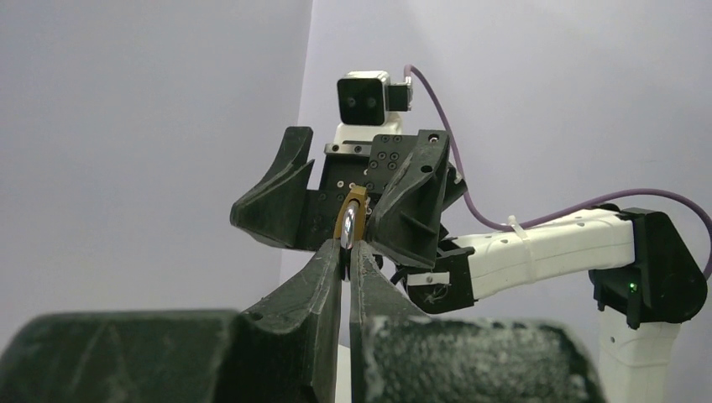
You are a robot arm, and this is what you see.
Q1. Could you check which is nearer to the camera, the padlock at (350, 220) or the spot at (555, 204)?
A1. The padlock at (350, 220).

Q2. Could you check which is nearer to the camera, the spot at (540, 63) or the spot at (116, 183)?
A2. The spot at (116, 183).

Q3. Could you check which is nearer to the camera, the spot at (429, 148) or the spot at (521, 209)?
A3. The spot at (429, 148).

Q4. Could you check which is nearer to the camera, the spot at (330, 373) or the spot at (53, 190)?
A4. The spot at (330, 373).

